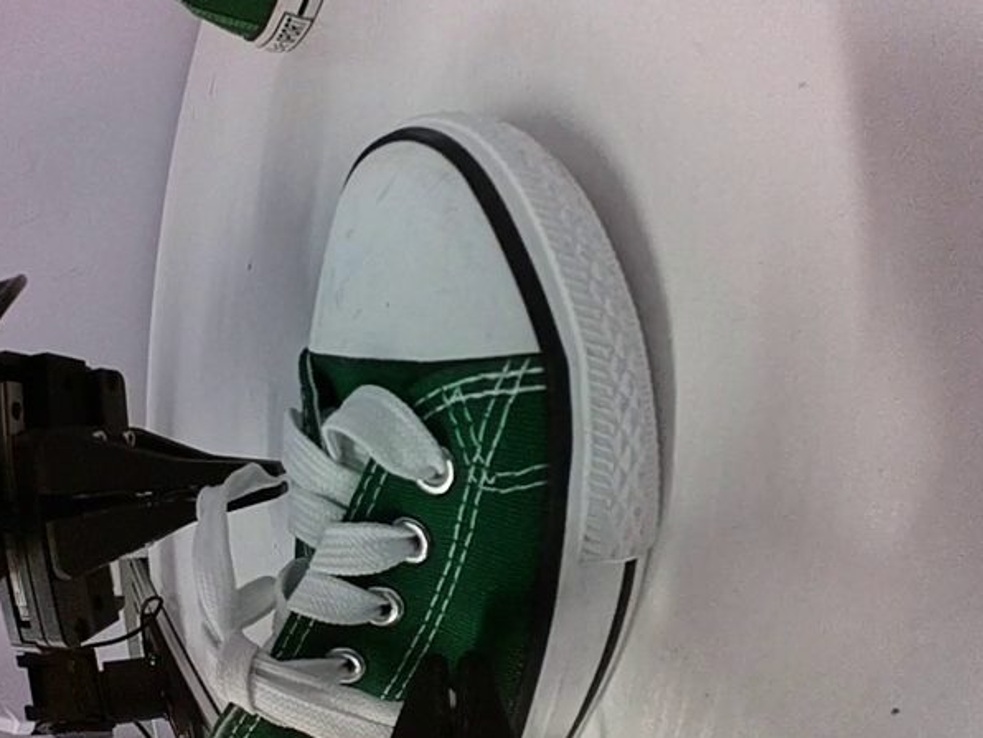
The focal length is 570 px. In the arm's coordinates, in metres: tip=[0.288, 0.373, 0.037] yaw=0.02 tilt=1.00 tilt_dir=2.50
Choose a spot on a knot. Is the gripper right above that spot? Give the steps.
Knot: pixel (231, 671)
Spot straight below the gripper: (512, 653)
Error right in the image: about -0.040 m
Error up in the image: about -0.009 m
Image right, in the arm's axes = (cos(yaw), sin(yaw)) = (cos(0.02), sin(0.02)) = (1.000, 0.020)
Image up, in the arm's axes = (-sin(yaw), cos(yaw)) = (-0.020, 1.000)
Move = error right * image right + error up * image up = -0.040 * (1.000, 0.020) + (-0.009) * (-0.020, 1.000) = (-0.040, -0.010) m
Target = tip + move = (0.288, 0.373) + (-0.040, -0.010) = (0.248, 0.363) m
Distance to move = sqrt((-0.040)^2 + (-0.010)^2) = 0.041 m
Lined up (within 0.02 m)? 0.041 >= 0.02, so no
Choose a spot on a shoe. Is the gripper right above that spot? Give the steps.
Shoe: pixel (470, 461)
Spot straight below the gripper: (512, 653)
Error right in the image: about -0.001 m
Error up in the image: about 0.038 m
Image right, in the arm's axes = (cos(yaw), sin(yaw)) = (cos(0.02), sin(0.02)) = (1.000, 0.020)
Image up, in the arm's axes = (-sin(yaw), cos(yaw)) = (-0.020, 1.000)
Move = error right * image right + error up * image up = -0.001 * (1.000, 0.020) + 0.038 * (-0.020, 1.000) = (-0.002, 0.038) m
Target = tip + move = (0.288, 0.373) + (-0.002, 0.038) = (0.286, 0.411) m
Distance to move = sqrt((-0.002)^2 + 0.038^2) = 0.038 m
Lined up (within 0.02 m)? 0.038 >= 0.02, so no
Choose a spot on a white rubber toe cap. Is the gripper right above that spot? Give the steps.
White rubber toe cap: pixel (419, 284)
Spot straight below the gripper: (512, 653)
Error right in the image: about -0.009 m
Error up in the image: about 0.070 m
Image right, in the arm's axes = (cos(yaw), sin(yaw)) = (cos(0.02), sin(0.02)) = (1.000, 0.020)
Image up, in the arm's axes = (-sin(yaw), cos(yaw)) = (-0.020, 1.000)
Move = error right * image right + error up * image up = -0.009 * (1.000, 0.020) + 0.070 * (-0.020, 1.000) = (-0.010, 0.070) m
Target = tip + move = (0.288, 0.373) + (-0.010, 0.070) = (0.278, 0.443) m
Distance to move = sqrt((-0.010)^2 + 0.070^2) = 0.071 m
Lined up (within 0.02 m)? 0.071 >= 0.02, so no
